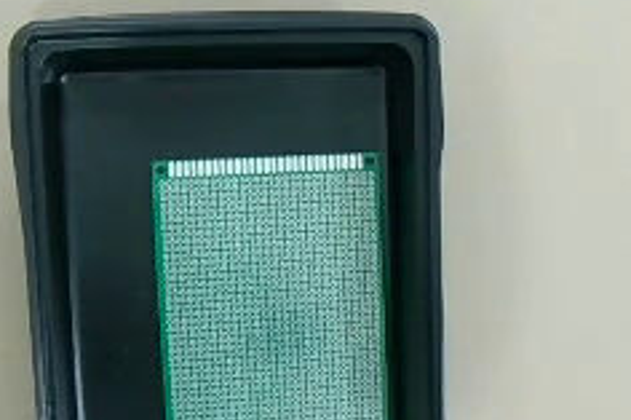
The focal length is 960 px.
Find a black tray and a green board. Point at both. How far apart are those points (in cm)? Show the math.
Black tray: at (113, 97), depth ≈ 32.4 cm
Green board: at (268, 244), depth ≈ 33.6 cm
Difference in the image plane ≈ 7.3 cm
Depth difference = 33.6 - 32.4 = 1.2 cm
Total distance = sqrt(difference in the image plane^2 + depth difference^2) = sqrt(7.3^2 + 1.2^2) = 7.4 cm
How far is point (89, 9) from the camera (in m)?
0.323
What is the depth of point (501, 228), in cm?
34.9
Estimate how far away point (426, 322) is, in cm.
31.9
